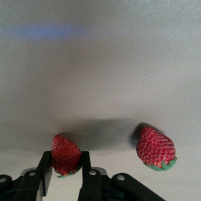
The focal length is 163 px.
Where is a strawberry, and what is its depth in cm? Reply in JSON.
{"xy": [65, 154], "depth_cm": 14.2}
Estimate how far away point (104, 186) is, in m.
0.108
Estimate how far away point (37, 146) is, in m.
0.166
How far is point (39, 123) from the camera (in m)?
0.147
